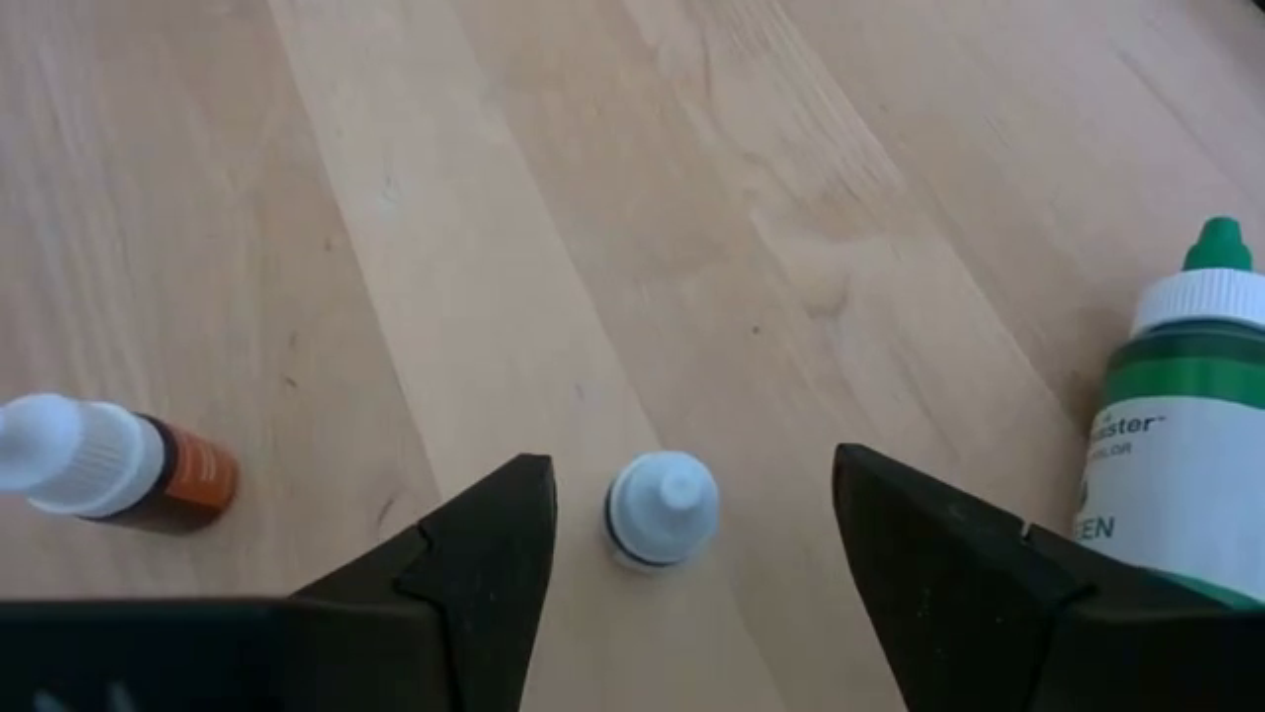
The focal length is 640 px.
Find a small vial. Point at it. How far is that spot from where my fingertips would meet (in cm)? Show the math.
Where the fingertips would meet: pixel (697, 471), depth ~ 10.9 cm
Small vial: pixel (99, 463), depth ~ 9.3 cm
Ahead = object depth - fingertip depth = 9.3 - 10.9 = -1.6 cm
Right of the fingertips ~ -8.9 cm
Down from the fingertips ~ -0.4 cm
Straight-line distance = sqrt(ahead**2 + right**2 + down**2) = sqrt((-1.6)**2 + (-8.9)**2 + (-0.4)**2) = 9.1 cm
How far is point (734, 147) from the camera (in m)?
0.170
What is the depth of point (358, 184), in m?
0.155
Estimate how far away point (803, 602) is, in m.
0.126
